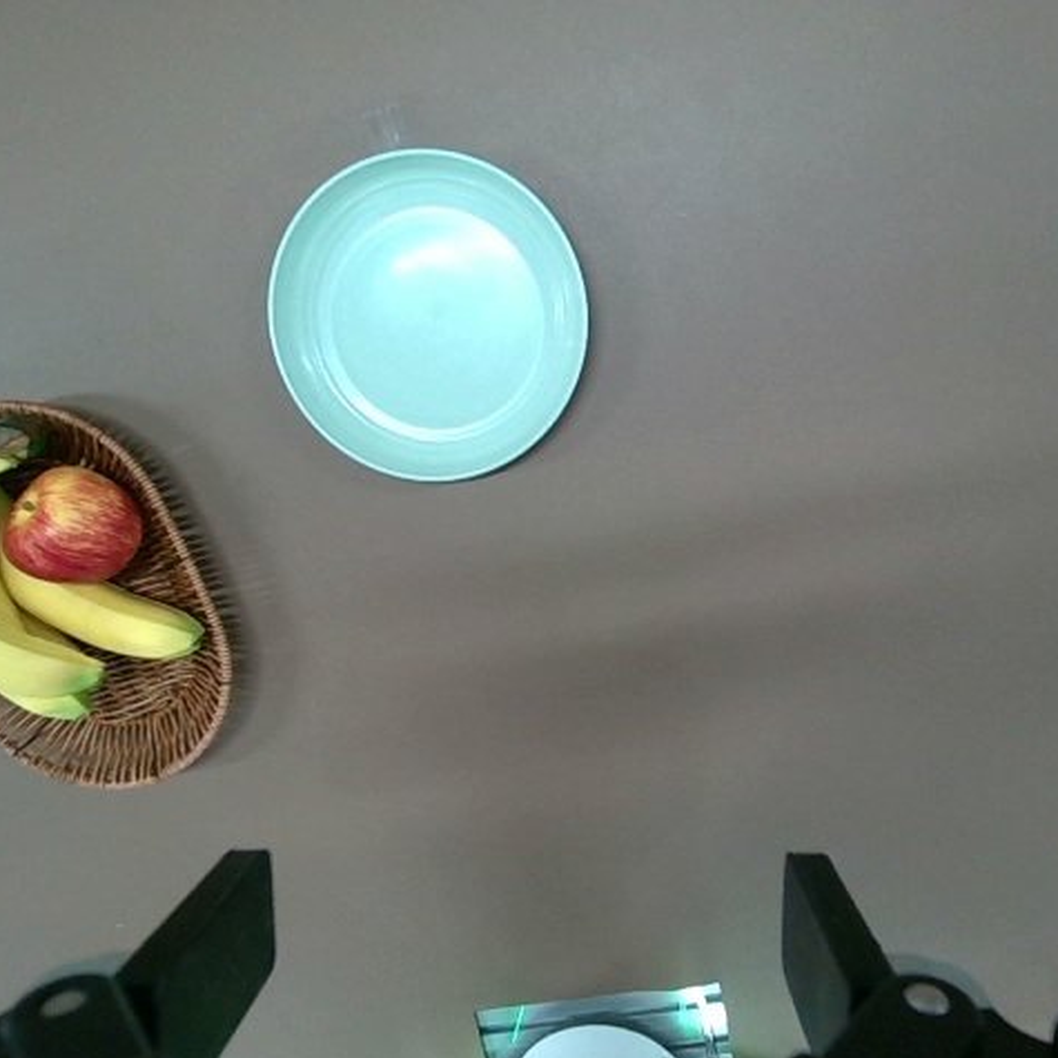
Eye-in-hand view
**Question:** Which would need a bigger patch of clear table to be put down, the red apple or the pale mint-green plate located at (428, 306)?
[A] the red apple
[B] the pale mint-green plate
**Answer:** [B]

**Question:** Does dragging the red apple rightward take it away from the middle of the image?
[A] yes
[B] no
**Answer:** [B]

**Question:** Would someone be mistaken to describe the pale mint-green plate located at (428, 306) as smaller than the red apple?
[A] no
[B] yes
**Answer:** [B]

